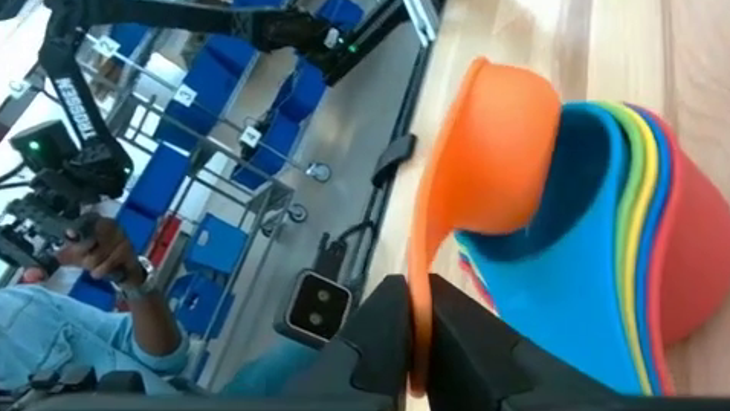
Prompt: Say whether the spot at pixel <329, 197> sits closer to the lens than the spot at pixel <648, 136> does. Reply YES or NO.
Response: NO

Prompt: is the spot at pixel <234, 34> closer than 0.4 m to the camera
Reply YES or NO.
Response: NO

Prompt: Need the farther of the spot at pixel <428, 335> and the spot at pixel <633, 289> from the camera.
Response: spot at pixel <633, 289>

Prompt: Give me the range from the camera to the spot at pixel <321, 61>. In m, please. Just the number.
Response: 0.739

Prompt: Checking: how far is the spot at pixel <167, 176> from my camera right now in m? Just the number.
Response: 3.073

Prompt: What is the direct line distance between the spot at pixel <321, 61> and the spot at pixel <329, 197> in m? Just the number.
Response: 2.306

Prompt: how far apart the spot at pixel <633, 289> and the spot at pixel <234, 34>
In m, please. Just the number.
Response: 0.671

